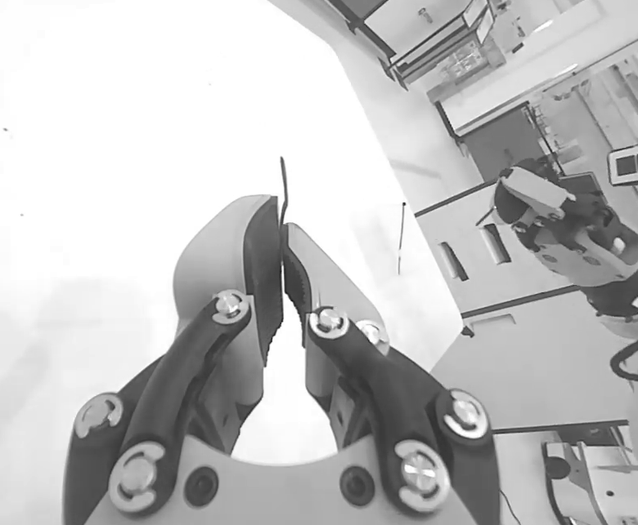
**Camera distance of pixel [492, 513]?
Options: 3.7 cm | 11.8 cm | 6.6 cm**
6.6 cm

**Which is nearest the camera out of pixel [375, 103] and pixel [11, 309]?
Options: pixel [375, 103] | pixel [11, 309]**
pixel [11, 309]

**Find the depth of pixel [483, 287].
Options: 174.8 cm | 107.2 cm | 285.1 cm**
107.2 cm

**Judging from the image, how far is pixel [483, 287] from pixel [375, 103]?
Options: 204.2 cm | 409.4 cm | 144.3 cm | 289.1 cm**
204.2 cm

